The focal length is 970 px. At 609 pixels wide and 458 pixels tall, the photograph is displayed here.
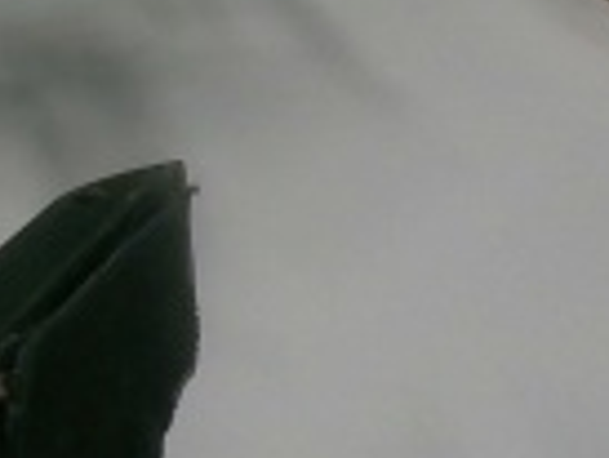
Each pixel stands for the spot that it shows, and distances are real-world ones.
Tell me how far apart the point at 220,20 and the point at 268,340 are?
0.222 m

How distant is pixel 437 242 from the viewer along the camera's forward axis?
30.4 centimetres

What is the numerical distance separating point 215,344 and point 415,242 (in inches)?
2.71

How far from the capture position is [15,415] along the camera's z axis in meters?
0.072

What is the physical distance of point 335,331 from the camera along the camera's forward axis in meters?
0.283

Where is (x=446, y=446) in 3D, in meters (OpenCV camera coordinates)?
(0.036, 0.054, 0.242)

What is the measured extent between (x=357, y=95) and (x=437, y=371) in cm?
15.3

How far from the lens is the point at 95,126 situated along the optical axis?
40.2 cm

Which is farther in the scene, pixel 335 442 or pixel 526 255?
pixel 526 255

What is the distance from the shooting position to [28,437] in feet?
0.242

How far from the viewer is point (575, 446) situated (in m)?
0.233

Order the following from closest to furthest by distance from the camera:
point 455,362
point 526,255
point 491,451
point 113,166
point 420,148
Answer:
point 491,451
point 455,362
point 526,255
point 420,148
point 113,166

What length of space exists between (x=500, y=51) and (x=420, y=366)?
178mm

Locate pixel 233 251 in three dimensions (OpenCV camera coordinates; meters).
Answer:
(-0.021, 0.007, 0.321)

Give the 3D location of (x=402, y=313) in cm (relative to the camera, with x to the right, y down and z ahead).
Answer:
(2.9, 2.4, 28.2)

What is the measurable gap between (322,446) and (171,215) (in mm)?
166

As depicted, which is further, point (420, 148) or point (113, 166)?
point (113, 166)

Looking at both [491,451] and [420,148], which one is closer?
[491,451]

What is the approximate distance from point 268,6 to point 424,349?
0.246 metres

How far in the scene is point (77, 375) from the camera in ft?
0.261

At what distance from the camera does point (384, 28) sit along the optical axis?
42.6 centimetres

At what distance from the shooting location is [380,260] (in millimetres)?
303

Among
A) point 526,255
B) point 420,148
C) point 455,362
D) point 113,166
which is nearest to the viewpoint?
point 455,362
